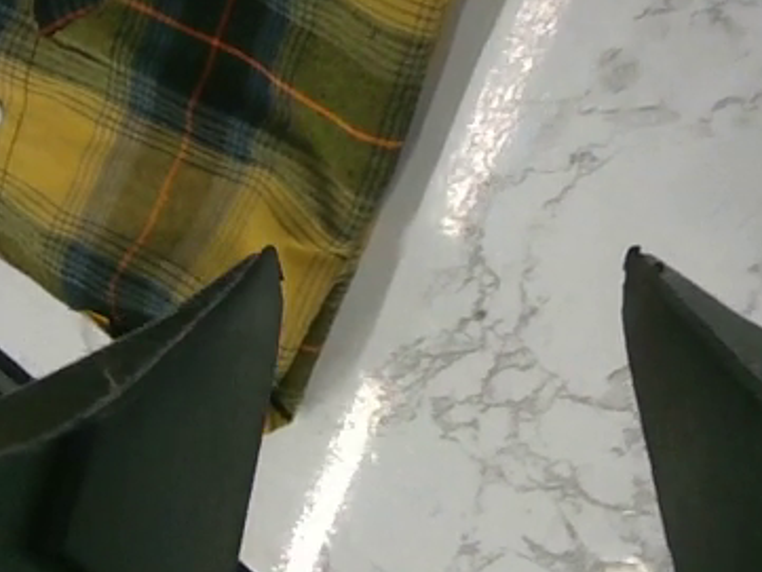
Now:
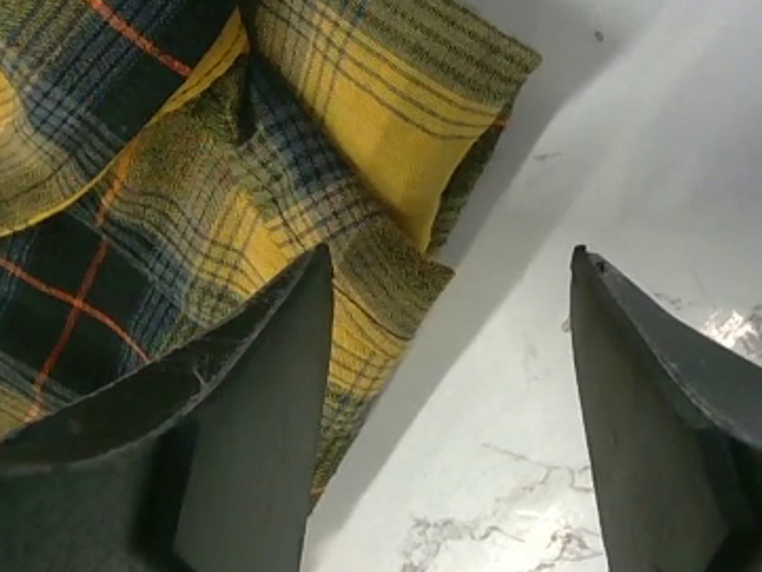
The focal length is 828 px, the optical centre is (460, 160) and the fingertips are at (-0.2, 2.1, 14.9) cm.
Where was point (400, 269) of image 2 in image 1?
out of view
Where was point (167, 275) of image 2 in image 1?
out of view
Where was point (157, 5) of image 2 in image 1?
out of view
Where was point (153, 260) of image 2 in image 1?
out of view
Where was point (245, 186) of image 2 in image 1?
out of view
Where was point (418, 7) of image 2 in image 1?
out of view
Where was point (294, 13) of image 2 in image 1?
out of view
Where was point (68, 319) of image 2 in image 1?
[210, 57]
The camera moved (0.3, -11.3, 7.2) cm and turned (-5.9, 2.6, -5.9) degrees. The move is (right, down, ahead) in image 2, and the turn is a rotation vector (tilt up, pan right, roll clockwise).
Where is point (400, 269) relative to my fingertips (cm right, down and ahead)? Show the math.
Match in image 1: out of view, so can't triangulate
Depth by eye: about 15.5 cm
Right of the camera = (x - centre x) * depth / focal length = (400 - 460) * 15.5 / 828 = -1.1 cm
Down from the camera = (y - centre y) * depth / focal length = (269 - 160) * 15.5 / 828 = 2.0 cm
Offset = (right, down, depth) - fingertips = (-1.1, 2.0, 15.5) - (-0.2, 2.1, 14.9) = (-0.9, -0.1, 0.6) cm
Would closing now pinch that exact spot? yes
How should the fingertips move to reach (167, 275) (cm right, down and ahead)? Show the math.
Match in image 1: out of view, so can't triangulate
Depth by eye: about 18.0 cm
Right of the camera = (x - centre x) * depth / focal length = (167 - 460) * 18.0 / 828 = -6.4 cm
Down from the camera = (y - centre y) * depth / focal length = (275 - 160) * 18.0 / 828 = 2.5 cm
Offset = (right, down, depth) - fingertips = (-6.4, 2.5, 18.0) - (-0.2, 2.1, 14.9) = (-6.2, 0.4, 3.1) cm
Would closing now pinch that exact spot? no
